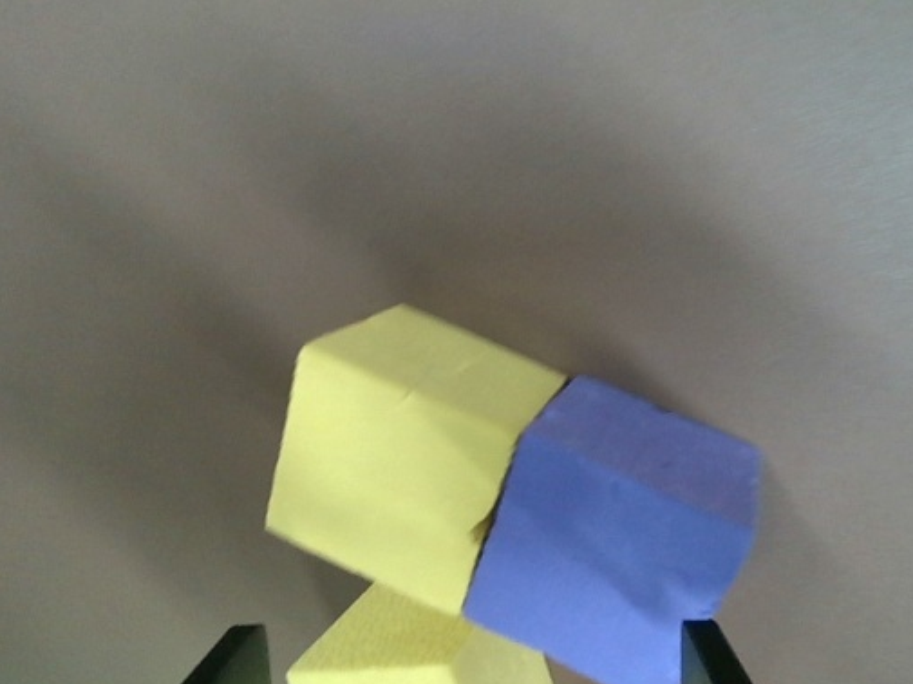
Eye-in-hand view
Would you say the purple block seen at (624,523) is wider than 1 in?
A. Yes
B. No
A

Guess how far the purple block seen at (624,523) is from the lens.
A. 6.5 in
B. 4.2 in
A

